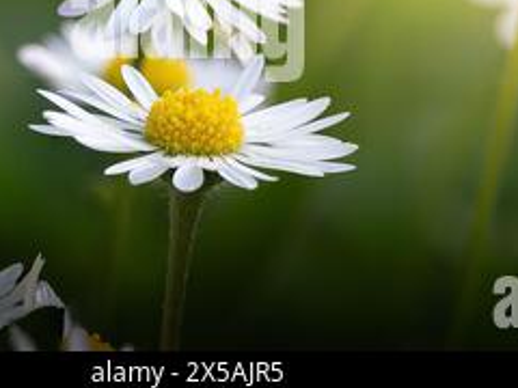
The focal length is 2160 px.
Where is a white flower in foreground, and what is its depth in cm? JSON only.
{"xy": [197, 130], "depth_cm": 15.0}
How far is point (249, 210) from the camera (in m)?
0.206
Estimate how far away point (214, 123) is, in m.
0.151
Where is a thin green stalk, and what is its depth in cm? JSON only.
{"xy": [499, 143], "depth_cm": 16.8}
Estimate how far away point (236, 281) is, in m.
0.204
